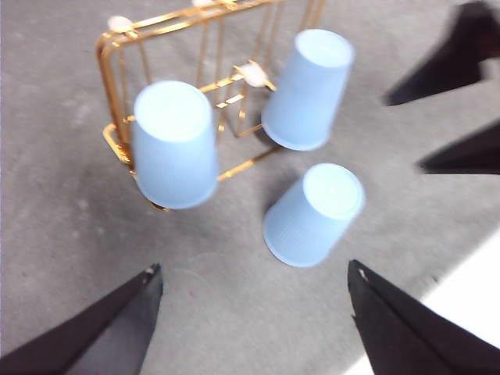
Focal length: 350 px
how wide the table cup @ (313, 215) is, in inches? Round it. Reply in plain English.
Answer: From the image, the width of the table cup @ (313, 215) is estimated at 3 in.
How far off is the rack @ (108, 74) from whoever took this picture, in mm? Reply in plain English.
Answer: In camera coordinates, the rack @ (108, 74) has a depth of 281 mm.
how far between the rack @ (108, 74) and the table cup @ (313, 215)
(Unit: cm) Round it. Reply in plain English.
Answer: The distance from the rack @ (108, 74) to the table cup @ (313, 215) is 20 cm.
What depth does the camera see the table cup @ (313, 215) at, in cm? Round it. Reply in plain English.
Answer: The camera is separated from the table cup @ (313, 215) by 31 cm.
